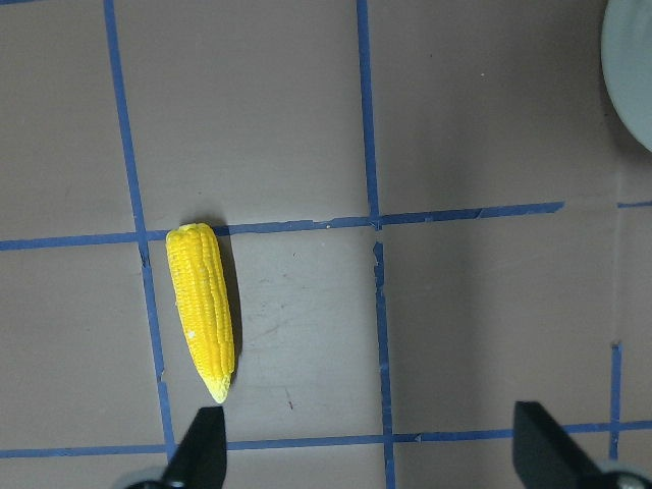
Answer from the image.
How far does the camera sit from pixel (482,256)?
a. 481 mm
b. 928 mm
a
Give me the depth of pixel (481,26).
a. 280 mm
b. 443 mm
b
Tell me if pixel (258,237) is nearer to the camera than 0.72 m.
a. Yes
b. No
a
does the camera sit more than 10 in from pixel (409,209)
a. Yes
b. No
a
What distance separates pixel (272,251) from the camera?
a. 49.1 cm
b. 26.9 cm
a
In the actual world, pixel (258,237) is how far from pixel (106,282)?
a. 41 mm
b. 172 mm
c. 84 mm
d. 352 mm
b
